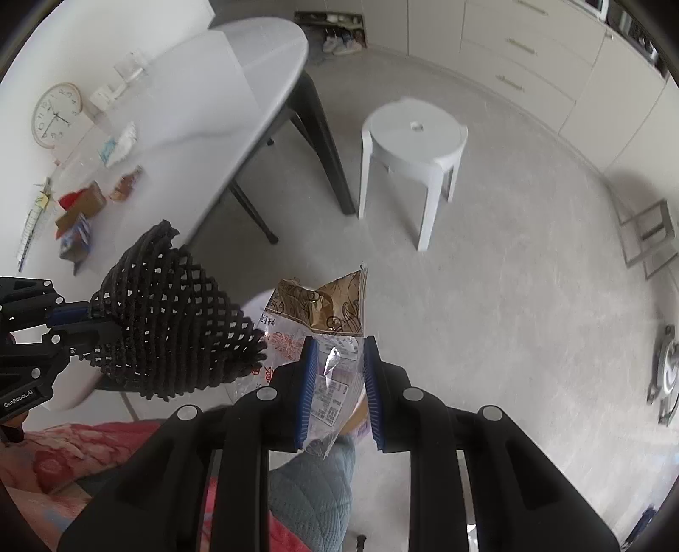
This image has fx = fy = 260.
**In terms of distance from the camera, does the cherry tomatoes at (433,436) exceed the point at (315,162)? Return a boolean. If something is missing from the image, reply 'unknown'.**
unknown

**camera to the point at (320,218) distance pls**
104.2 centimeters, roughly.

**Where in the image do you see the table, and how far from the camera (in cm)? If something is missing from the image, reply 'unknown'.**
(191,106), 30.0 centimeters

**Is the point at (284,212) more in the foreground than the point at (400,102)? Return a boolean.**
False

